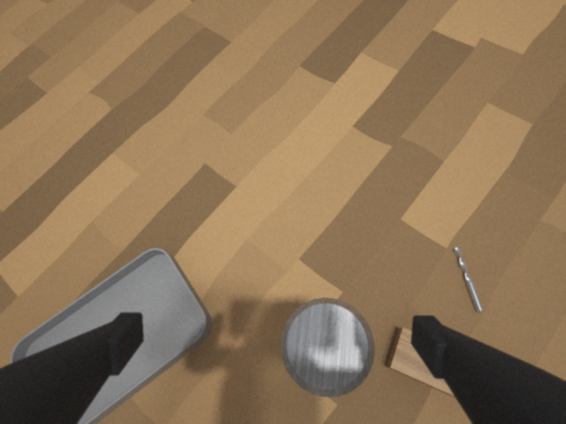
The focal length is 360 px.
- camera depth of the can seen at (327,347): 201 mm.
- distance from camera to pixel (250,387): 321 mm.
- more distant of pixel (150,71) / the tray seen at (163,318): Pixel (150,71).
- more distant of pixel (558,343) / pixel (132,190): Pixel (132,190).
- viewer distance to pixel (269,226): 380 mm.
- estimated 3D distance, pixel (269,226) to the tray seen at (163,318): 138 mm.
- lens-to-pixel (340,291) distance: 344 mm.
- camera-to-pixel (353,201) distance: 378 mm.
